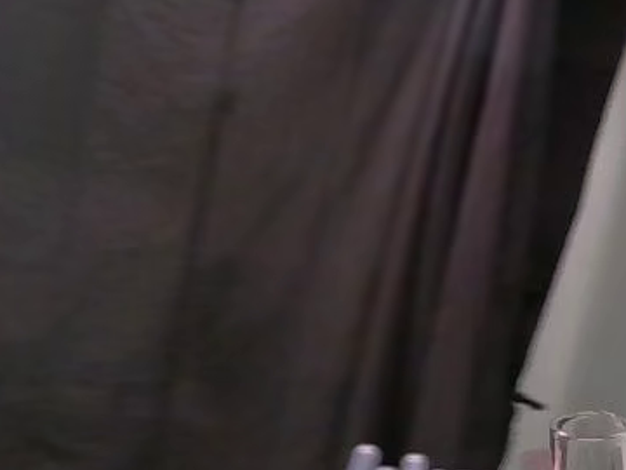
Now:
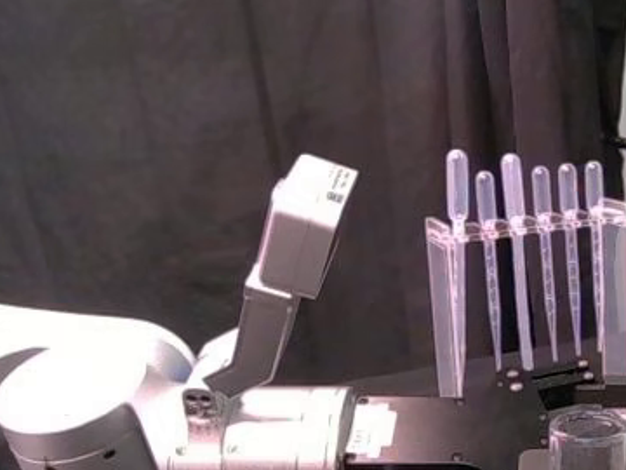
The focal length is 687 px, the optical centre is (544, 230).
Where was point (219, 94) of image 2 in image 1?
[146, 258]
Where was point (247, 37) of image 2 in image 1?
[195, 213]
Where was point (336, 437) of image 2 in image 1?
out of view
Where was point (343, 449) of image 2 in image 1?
out of view
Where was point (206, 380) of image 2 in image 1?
out of view
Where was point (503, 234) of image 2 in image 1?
out of view
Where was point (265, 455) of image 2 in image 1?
out of view
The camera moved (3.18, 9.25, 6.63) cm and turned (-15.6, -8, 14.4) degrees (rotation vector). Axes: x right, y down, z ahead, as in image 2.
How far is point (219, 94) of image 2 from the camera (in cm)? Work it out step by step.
In image 1: (146, 258)
Lens distortion: small
Corrected for the turn = (146, 258) rotated by (15.6, 8, -14.4) degrees = (258, 157)
Shift in y = 157 − 94 = 63 px
Pixels from centre = 157 − 230 = -73 px
Depth = (focal length × move down − pixels from centre × move ahead) ÷ shift = (687 × 9.25 − (-73) × 6.63) ÷ 63 = (6354.75 − (-483.99)) ÷ 63 = 6838.74 ÷ 63 = 108.6 cm
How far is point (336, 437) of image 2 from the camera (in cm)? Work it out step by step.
In image 1: out of view, so can't triangulate
Estimated depth ≈ 31.1 cm
